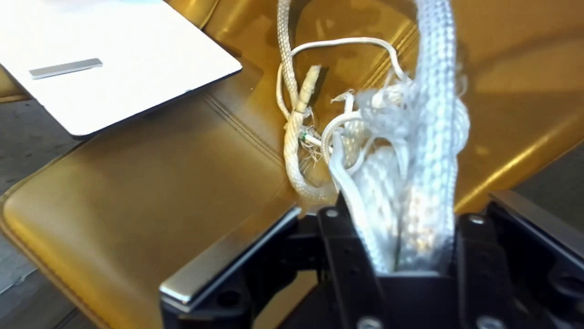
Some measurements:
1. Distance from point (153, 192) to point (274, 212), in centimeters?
approx. 23.4 centimeters
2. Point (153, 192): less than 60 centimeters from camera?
yep
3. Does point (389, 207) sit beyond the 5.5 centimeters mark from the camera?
yep
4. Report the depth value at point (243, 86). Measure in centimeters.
approx. 44.8 centimeters
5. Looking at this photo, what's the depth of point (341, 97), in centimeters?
approx. 42.2 centimeters
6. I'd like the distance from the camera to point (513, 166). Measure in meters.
approx. 0.404 meters
